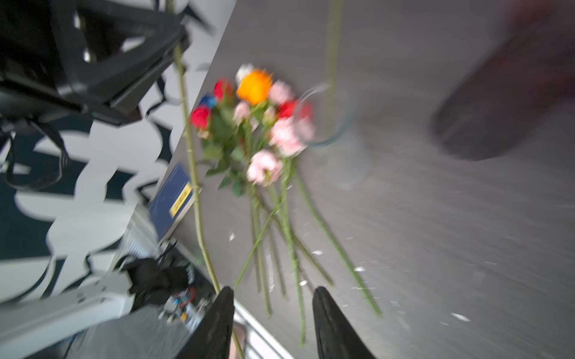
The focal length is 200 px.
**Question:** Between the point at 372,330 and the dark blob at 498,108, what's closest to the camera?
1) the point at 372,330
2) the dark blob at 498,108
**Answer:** 2) the dark blob at 498,108

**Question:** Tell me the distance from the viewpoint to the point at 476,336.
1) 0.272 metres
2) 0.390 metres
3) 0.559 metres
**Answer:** 1) 0.272 metres

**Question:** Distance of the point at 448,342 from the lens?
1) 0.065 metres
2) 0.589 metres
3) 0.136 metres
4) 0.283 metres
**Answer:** 4) 0.283 metres

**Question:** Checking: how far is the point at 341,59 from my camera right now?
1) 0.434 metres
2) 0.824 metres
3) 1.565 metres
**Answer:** 1) 0.434 metres

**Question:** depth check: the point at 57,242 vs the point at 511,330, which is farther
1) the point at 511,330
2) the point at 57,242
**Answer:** 2) the point at 57,242

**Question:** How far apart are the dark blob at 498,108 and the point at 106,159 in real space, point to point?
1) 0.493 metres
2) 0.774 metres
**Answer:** 2) 0.774 metres

